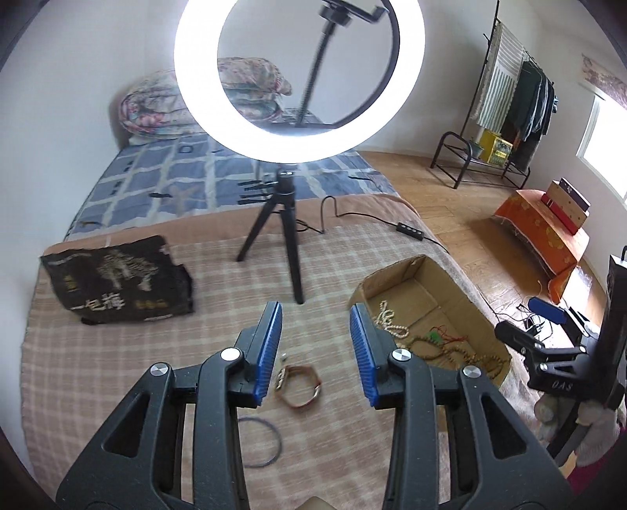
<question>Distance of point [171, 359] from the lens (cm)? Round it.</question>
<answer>Maybe 27 cm.</answer>
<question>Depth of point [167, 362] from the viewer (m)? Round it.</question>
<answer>Roughly 0.26 m from the viewpoint.</answer>
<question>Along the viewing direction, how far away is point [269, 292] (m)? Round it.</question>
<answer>0.38 m or so.</answer>
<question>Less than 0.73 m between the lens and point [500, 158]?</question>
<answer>nope</answer>
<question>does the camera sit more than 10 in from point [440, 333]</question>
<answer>yep</answer>
